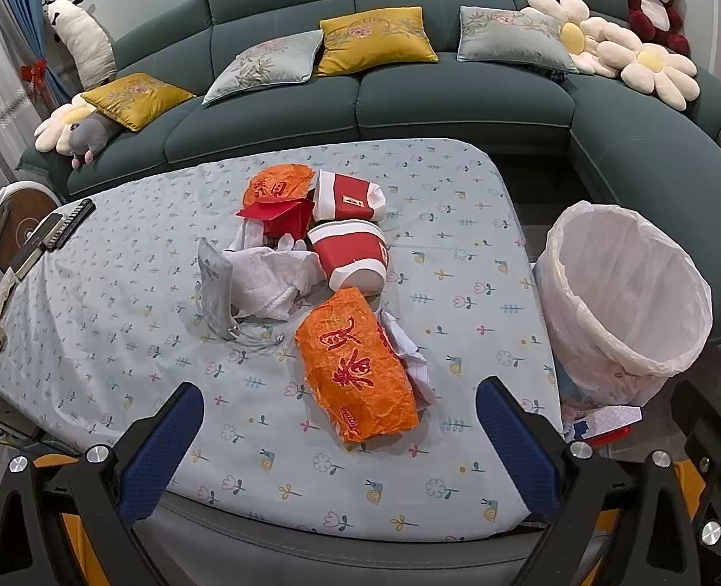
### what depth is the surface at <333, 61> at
96.8 centimeters

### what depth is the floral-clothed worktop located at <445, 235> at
40.3 centimeters

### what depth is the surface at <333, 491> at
24.4 centimeters

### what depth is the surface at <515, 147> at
92.6 centimeters

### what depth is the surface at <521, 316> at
31.8 centimeters

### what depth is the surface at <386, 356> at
26.9 centimeters

